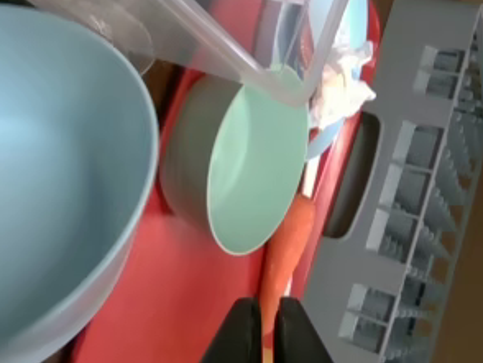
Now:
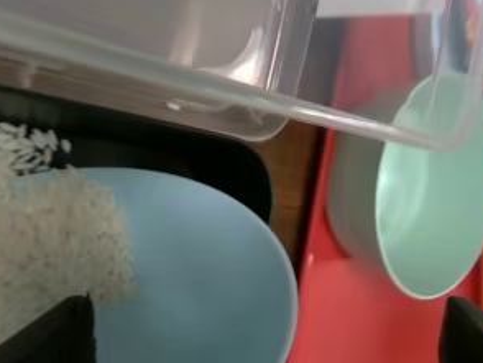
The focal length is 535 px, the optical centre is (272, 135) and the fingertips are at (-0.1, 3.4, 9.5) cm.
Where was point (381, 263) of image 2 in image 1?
[207, 213]
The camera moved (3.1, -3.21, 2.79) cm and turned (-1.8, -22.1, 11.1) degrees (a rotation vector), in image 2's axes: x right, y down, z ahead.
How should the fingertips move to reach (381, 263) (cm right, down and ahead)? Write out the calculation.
Same point in image 1: (207, 213)
Lens distortion: small
Corrected for the turn = (207, 213) rotated by (1.8, 22.1, -11.1) degrees = (431, 189)
Shift in y = 189 - 263 = -74 px
Pixels from centre = 189 - 135 = 54 px
Depth = (focal length * move down - pixels from centre * move ahead) / shift = (535 * (-3.21) - 54 * 2.79) / (-74) = (-1717.35 - 150.66) / (-74) = -1868.01 / (-74) = 25.2 cm
Right of the camera = (x - centre x) * depth / focal length = (381 - 272) * 25.2 / 535 = 5.1 cm
Down from the camera = (y - centre y) * depth / focal length = (263 - 135) * 25.2 / 535 = 6.0 cm
Offset = (right, down, depth) - fingertips = (5.1, 6.0, 25.2) - (-0.1, 3.4, 9.5) = (5.2, 2.6, 15.7) cm
Would closing now pinch that exact spot? no
